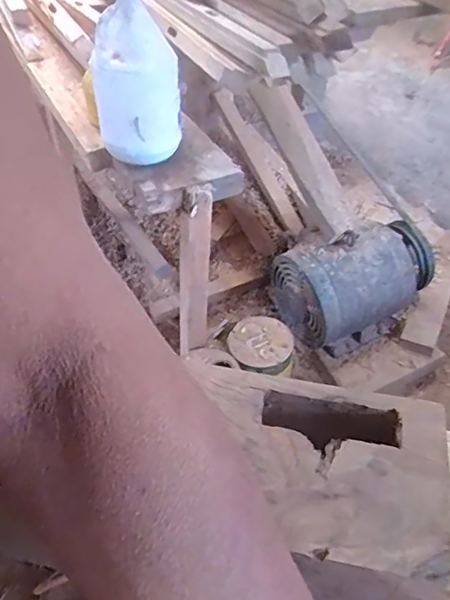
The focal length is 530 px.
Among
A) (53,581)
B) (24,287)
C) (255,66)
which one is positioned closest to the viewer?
(24,287)

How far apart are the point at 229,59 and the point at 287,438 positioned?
0.941 m

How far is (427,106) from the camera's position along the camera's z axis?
2349 millimetres

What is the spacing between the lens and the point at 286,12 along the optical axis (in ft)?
3.375

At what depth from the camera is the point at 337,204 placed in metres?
1.240

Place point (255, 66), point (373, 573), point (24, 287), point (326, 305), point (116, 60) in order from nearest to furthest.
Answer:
1. point (24, 287)
2. point (373, 573)
3. point (116, 60)
4. point (255, 66)
5. point (326, 305)

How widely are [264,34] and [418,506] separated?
1.003 m

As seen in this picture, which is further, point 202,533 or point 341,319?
point 341,319

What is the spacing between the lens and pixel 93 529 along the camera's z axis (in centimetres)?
18.3

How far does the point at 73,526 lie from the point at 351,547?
5.26 inches

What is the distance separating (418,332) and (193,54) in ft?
2.930

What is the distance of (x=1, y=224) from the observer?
15.1 cm

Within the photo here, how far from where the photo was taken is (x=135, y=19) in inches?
34.75

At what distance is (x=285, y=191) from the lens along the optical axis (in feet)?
5.037

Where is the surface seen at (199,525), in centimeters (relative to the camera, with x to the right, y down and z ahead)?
(-0.9, 7.7, 18.2)

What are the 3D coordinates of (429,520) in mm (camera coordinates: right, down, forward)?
(100, 108, 258)

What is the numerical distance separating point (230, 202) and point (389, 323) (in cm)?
58.5

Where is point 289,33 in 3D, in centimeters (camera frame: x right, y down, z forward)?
(12.8, -52.7, 103.5)

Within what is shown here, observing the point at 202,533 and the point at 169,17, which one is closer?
the point at 202,533

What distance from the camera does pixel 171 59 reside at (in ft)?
2.994

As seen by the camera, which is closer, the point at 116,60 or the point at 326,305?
the point at 116,60

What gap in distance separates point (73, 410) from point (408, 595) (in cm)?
18.7

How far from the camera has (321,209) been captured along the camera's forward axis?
1.259m
